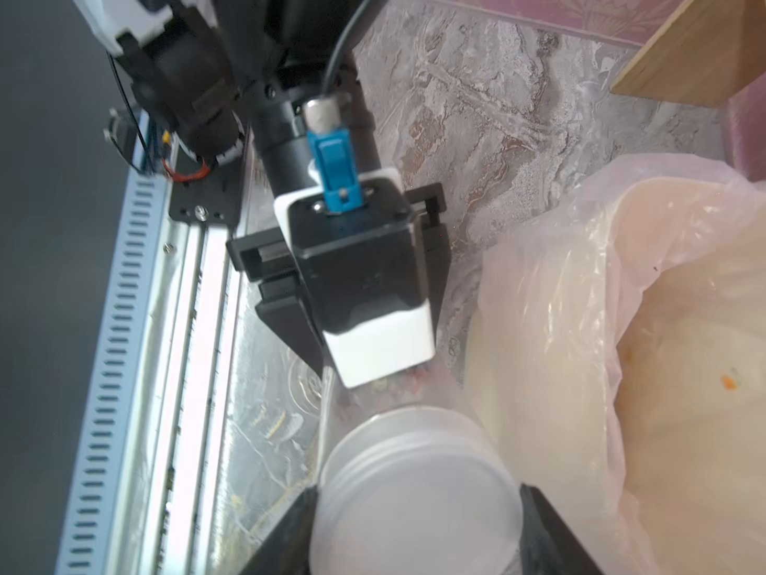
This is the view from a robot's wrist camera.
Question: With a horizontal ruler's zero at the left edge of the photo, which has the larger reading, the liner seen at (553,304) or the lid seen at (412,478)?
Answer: The liner.

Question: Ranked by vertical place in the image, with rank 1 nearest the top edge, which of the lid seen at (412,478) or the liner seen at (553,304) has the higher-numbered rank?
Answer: The lid.

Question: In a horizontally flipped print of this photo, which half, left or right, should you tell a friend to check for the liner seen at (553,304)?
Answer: Left.

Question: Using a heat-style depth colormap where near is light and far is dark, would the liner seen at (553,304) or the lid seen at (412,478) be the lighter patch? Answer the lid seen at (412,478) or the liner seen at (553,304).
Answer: The lid.

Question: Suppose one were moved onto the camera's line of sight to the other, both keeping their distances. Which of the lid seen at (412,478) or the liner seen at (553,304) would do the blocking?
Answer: The lid.

